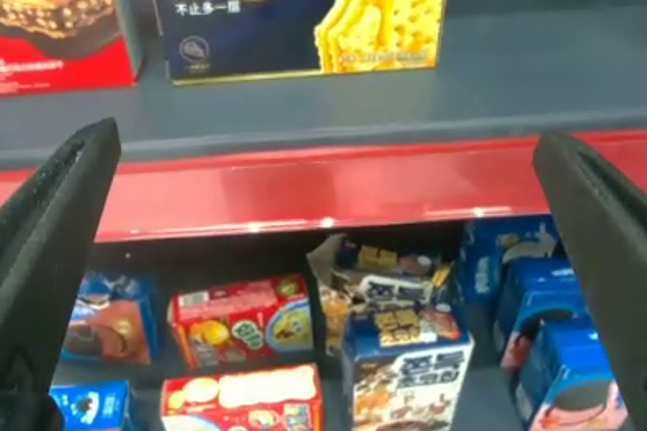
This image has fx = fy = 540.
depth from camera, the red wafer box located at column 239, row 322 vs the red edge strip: farther
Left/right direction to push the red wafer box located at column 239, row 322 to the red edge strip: right.
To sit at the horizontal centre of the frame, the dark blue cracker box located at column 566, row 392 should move left.
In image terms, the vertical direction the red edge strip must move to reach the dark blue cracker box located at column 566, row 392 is down.
